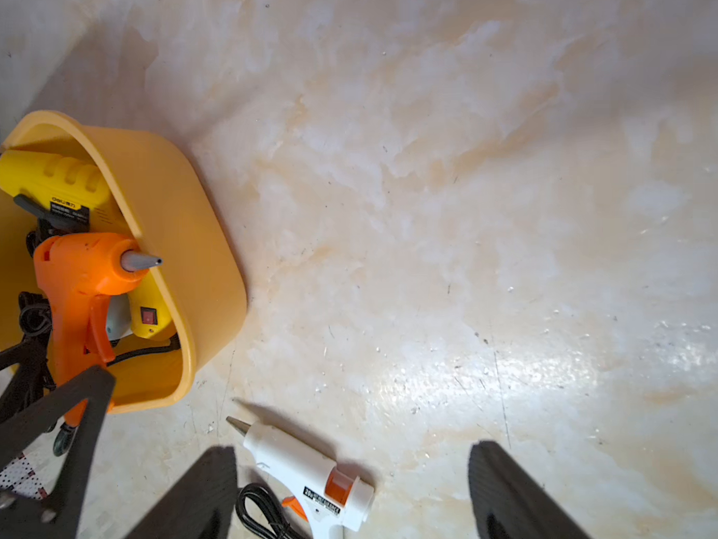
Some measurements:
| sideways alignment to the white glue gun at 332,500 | Left by 1 centimeter |
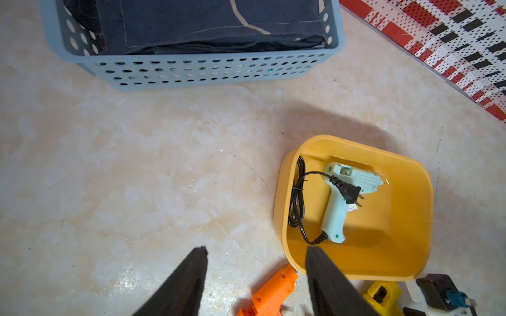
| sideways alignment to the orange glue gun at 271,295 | Right by 2 centimeters |
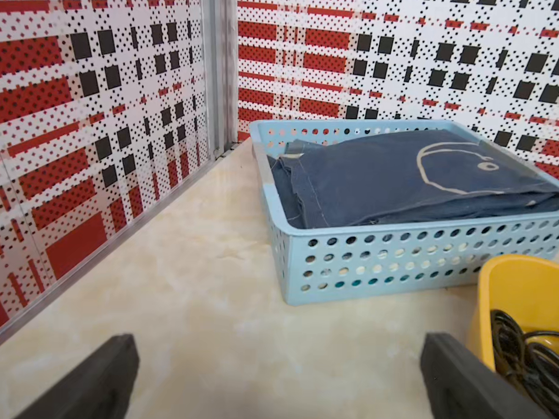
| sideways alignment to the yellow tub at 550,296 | Right by 21 centimeters |
